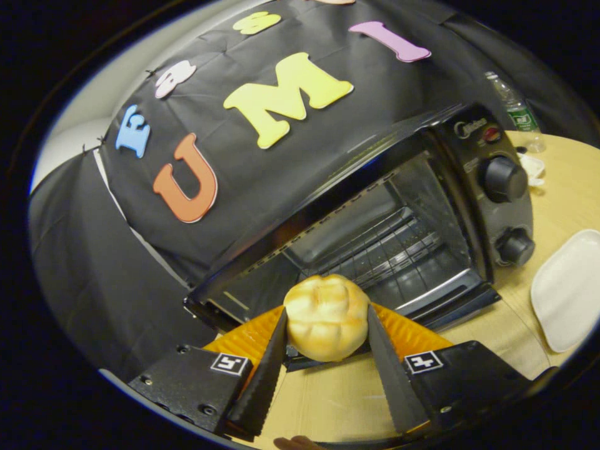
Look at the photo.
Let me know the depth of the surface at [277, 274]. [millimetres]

The surface at [277, 274] sits about 318 millimetres away.

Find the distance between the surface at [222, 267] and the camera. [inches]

About 6.3 inches.

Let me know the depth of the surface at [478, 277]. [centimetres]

I'd estimate 13.3 centimetres.

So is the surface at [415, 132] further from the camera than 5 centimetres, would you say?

yes

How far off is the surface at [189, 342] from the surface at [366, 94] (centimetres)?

Estimated: 131.3 centimetres.

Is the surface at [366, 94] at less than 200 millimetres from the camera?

no

